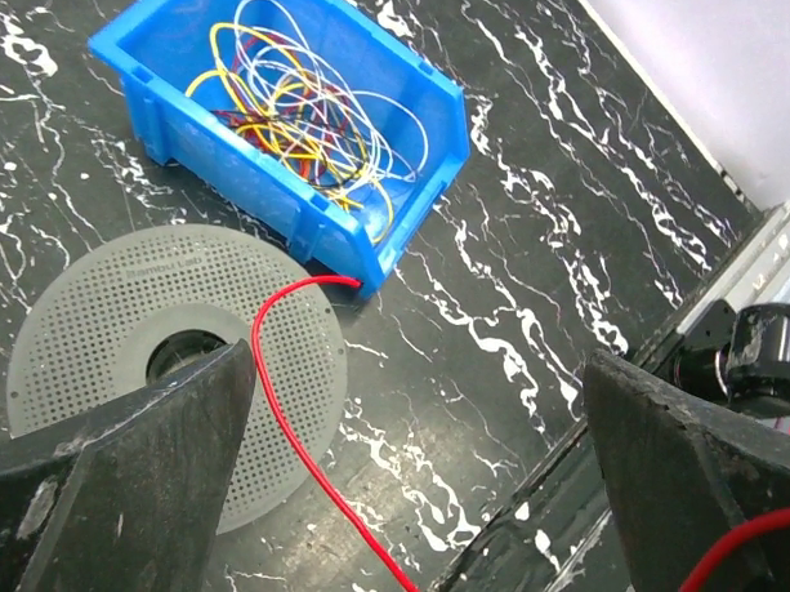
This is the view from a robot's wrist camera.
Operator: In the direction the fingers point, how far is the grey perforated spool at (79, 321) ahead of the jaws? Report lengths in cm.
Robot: 11.7 cm
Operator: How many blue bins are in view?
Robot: One
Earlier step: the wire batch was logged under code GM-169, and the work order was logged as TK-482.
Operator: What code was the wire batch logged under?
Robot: The wire batch was logged under code GM-169.
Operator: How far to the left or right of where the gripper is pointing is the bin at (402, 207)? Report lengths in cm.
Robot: 1.6 cm to the left
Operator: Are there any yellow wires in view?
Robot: Yes, there are
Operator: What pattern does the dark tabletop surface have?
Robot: White marble-like veining
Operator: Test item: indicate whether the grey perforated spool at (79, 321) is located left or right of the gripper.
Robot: left
